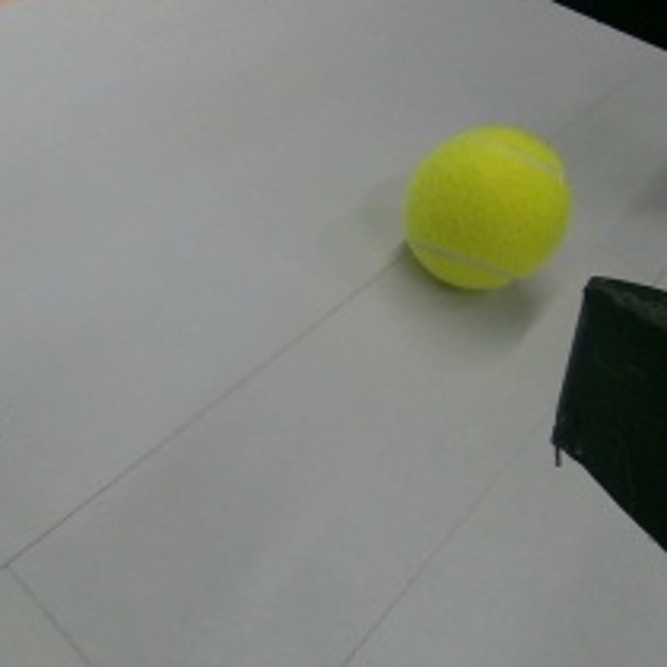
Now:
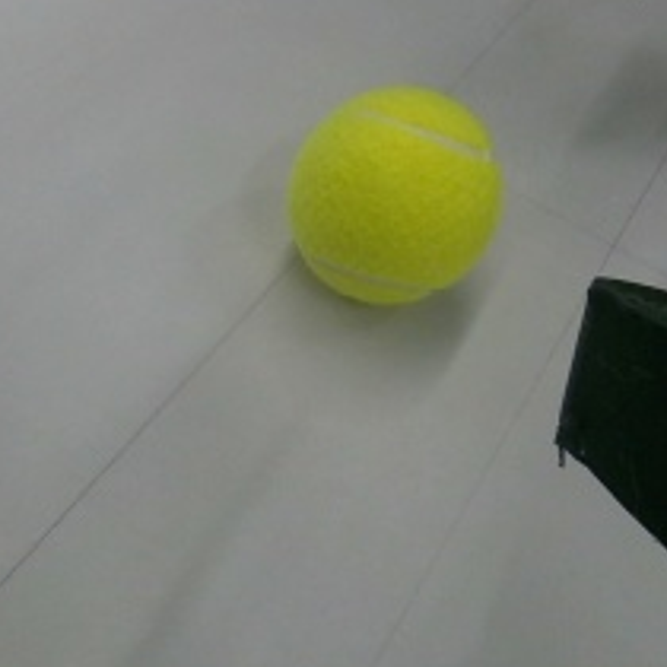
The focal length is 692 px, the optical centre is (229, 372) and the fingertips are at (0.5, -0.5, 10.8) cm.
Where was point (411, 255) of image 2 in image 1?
[500, 240]
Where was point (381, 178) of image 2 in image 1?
[482, 181]
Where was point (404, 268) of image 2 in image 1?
[494, 250]
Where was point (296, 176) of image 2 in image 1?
[415, 183]
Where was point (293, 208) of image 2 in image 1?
[409, 207]
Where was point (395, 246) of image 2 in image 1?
[489, 232]
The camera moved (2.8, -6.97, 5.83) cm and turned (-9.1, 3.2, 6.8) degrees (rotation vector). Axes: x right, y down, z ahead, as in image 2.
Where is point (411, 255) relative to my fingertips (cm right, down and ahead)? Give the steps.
Same point in image 1: (500, 240)
Lens distortion: small
Corrected for the turn = (500, 240) rotated by (9.1, -3.2, -6.8) degrees = (444, 95)
Disparity in y = 95 - 255 = -160 px
Pixels from centre = 95 - 372 = -277 px
Depth = (focal length * move down - pixels from centre * move ahead) / disparity = (692 * (-6.97) - (-277) * 5.83) / (-160) = (-4823.24 - (-1614.91)) / (-160) = -3208.33 / (-160) = 20.1 cm
Right of the camera = (x - centre x) * depth / focal length = (411 - 229) * 20.1 / 692 = 5.3 cm
Down from the camera = (y - centre y) * depth / focal length = (255 - 372) * 20.1 / 692 = -3.4 cm
Offset = (right, down, depth) - fingertips = (5.3, -3.4, 20.1) - (0.5, -0.5, 10.8) = (4.8, -2.9, 9.3) cm
Between the fingers? no
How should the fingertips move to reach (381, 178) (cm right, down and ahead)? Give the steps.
Same point in image 1: (482, 181)
Lens distortion: small
Corrected for the turn = (482, 181) rotated by (9.1, -3.2, -6.8) degrees = (421, 33)
Disparity in y = 33 - 178 = -145 px
Pixels from centre = 33 - 372 = -339 px
Depth = (focal length * move down - pixels from centre * move ahead) / disparity = (692 * (-6.97) - (-339) * 5.83) / (-145) = (-4823.24 - (-1976.37)) / (-145) = -2846.87 / (-145) = 19.6 cm
Right of the camera = (x - centre x) * depth / focal length = (381 - 229) * 19.6 / 692 = 4.3 cm
Down from the camera = (y - centre y) * depth / focal length = (178 - 372) * 19.6 / 692 = -5.5 cm
Offset = (right, down, depth) - fingertips = (4.3, -5.5, 19.6) - (0.5, -0.5, 10.8) = (3.8, -5.0, 8.8) cm
Between the fingers? no
